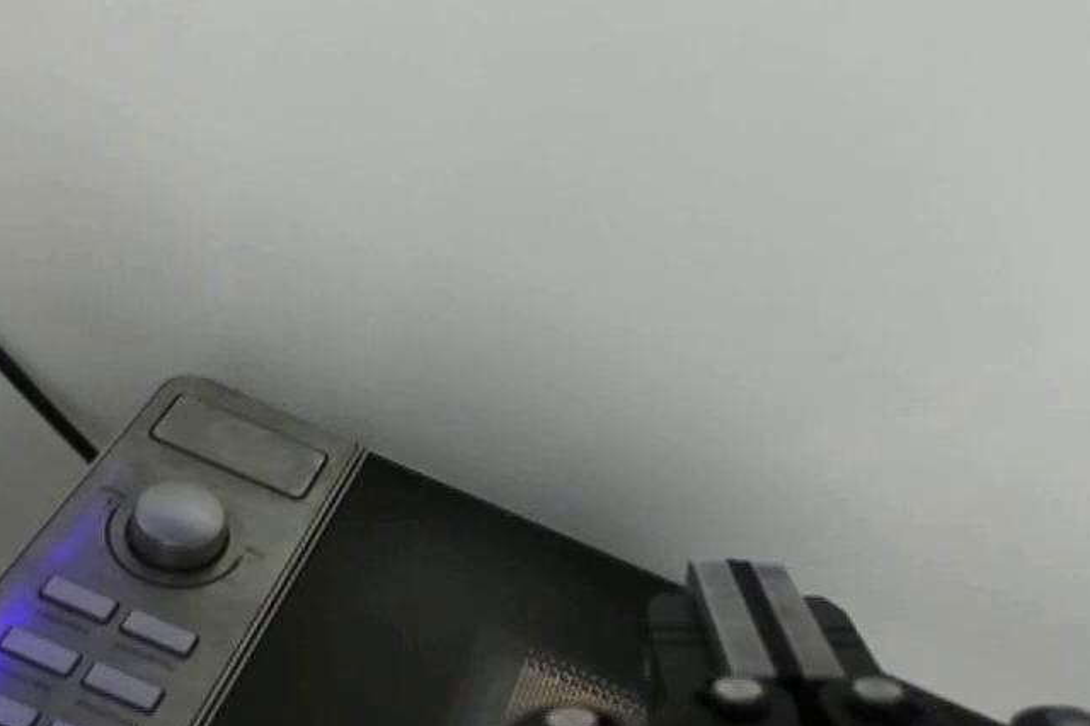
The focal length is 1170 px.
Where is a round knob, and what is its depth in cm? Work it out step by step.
Location: (176, 524)
Edges: (126, 525), (227, 525)
Apparent size = 227 − 126 = 101 px
True size ≈ 3.1 cm
Depth = focal length × true size / apparent size = 1170 × 3.1 / 101 = 35.9 cm
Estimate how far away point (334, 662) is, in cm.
37.7
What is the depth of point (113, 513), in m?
0.39
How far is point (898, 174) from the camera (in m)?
0.33
